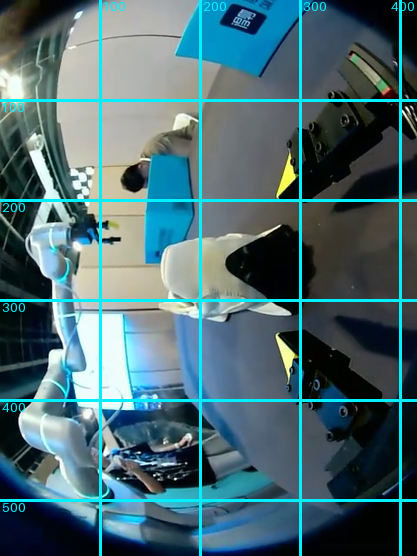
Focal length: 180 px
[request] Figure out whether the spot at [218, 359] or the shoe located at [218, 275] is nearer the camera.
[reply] shoe located at [218, 275]
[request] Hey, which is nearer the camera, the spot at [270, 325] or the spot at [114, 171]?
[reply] spot at [270, 325]
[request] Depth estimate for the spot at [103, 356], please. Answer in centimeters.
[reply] 143.1
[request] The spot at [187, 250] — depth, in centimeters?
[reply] 13.6
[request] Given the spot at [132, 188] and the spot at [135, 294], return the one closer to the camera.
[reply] spot at [132, 188]
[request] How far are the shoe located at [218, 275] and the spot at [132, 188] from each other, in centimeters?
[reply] 125.8
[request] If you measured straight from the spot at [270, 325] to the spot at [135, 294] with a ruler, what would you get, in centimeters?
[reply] 202.4
